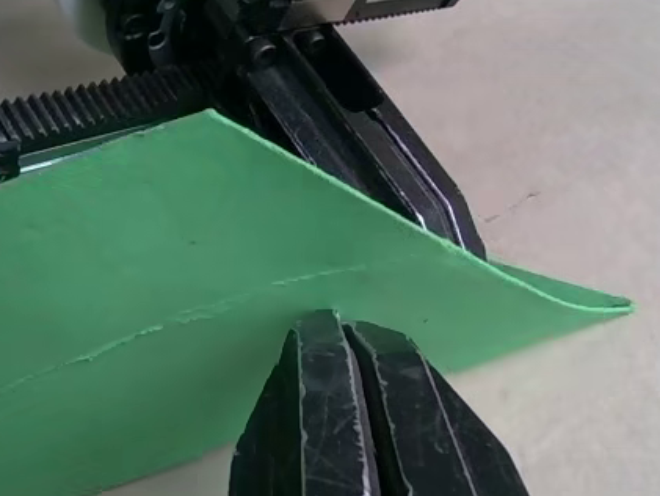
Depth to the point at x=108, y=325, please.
Maybe 9.4 centimeters.
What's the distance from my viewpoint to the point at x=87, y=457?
I'd say 11.2 centimeters.
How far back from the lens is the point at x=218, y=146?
Depth: 7.9 centimeters.
